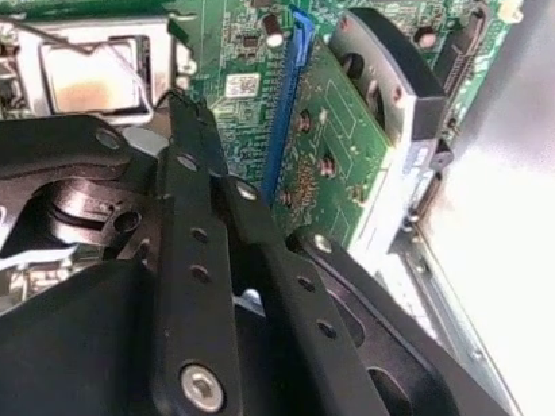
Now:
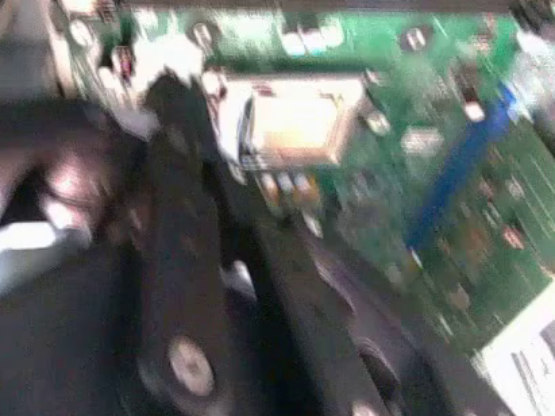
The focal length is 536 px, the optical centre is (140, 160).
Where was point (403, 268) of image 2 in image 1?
hidden
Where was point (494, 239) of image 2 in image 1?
[316, 176]
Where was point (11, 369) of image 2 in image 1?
on the gripper
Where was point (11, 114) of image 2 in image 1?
on the gripper
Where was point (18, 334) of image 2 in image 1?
on the gripper
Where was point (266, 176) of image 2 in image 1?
hidden
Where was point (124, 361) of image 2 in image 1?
on the gripper
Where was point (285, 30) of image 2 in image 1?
out of view
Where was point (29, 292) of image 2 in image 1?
on the gripper
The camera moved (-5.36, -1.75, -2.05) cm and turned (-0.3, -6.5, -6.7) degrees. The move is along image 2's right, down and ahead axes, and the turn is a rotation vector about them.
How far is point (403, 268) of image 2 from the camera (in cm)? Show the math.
In image 1: hidden, so can't triangulate
Depth by eye ≈ 29.5 cm
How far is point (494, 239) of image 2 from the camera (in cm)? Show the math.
In image 1: (316, 176)
Lens distortion: small
Without the rotation = (316, 176) rotated by (0.3, 6.5, 6.7) degrees = (383, 199)
Disparity in x = 383 - 494 = -111 px
Pixels from centre = 383 - 140 = 243 px
Depth = (focal length × move right - pixels from centre × move ahead) / disparity = (536 × (-5.36) - 243 × (-2.05)) / (-111) = (-2872.96 - (-498.15)) / (-111) = -2374.81 / (-111) = 21.4 cm
